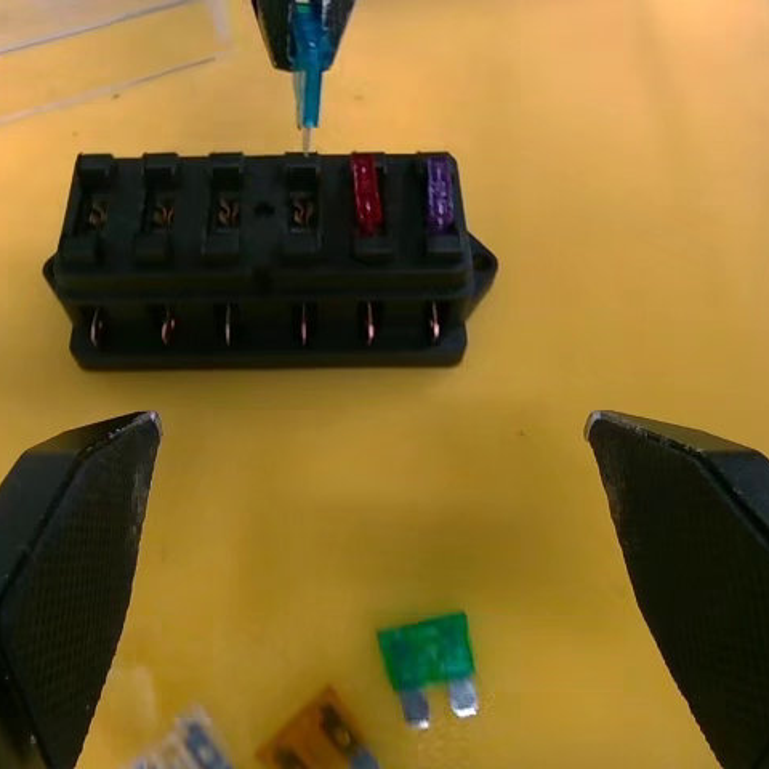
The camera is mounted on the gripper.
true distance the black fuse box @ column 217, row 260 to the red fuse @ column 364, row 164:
4.0 cm
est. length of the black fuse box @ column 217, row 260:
10.4 cm
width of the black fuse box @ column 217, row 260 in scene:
4.7 cm
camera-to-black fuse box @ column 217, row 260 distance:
13.2 cm
